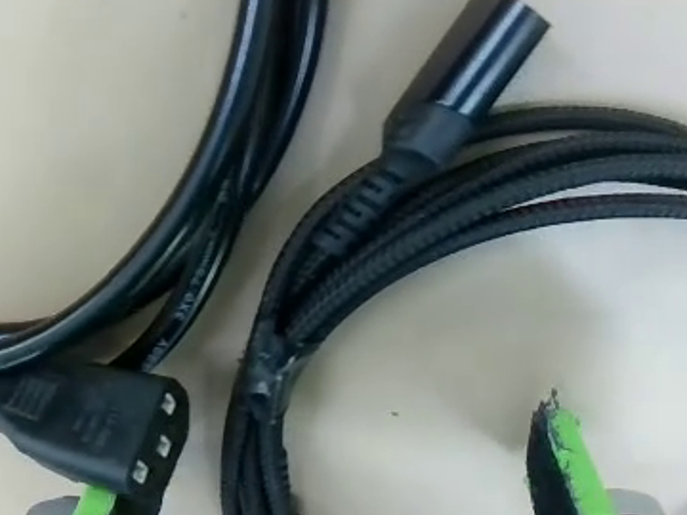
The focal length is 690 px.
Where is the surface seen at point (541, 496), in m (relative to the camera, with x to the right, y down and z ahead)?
(0.041, 0.051, 0.136)

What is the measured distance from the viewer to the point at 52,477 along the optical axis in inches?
6.39

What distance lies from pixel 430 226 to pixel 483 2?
0.129 feet

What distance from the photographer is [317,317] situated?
12.7 centimetres

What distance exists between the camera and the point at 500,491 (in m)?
0.17

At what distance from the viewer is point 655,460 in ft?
0.54

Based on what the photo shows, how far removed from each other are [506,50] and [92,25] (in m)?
0.07

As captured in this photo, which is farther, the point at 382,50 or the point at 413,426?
the point at 413,426

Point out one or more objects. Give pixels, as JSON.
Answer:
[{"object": "braided cable", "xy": [659, 170]}, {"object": "smooth cable", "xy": [268, 48]}]

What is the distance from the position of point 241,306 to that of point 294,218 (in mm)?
23

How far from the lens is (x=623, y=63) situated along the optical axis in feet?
0.40

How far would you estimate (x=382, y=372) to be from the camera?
0.15 meters

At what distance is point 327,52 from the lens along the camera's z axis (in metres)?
0.12

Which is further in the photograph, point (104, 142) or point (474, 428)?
point (474, 428)

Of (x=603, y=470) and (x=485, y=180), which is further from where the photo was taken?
(x=603, y=470)

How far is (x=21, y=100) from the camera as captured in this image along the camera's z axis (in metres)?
0.12

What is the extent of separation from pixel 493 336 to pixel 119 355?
0.259ft

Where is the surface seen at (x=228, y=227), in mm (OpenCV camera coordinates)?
(-21, -5, 124)
